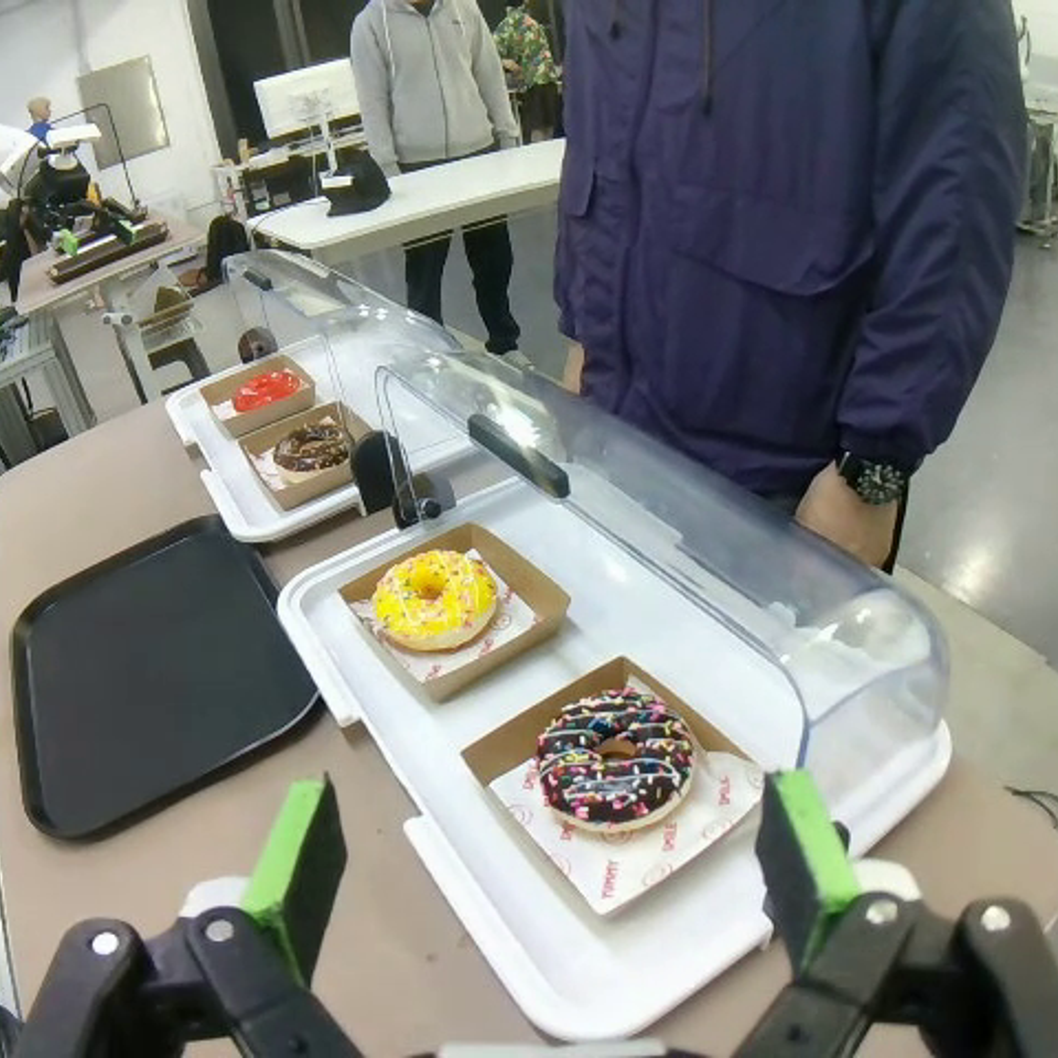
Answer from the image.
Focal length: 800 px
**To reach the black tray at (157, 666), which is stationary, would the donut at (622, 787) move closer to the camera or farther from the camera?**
Farther.

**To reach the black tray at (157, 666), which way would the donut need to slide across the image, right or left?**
Left.

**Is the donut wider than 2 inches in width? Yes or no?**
Yes.

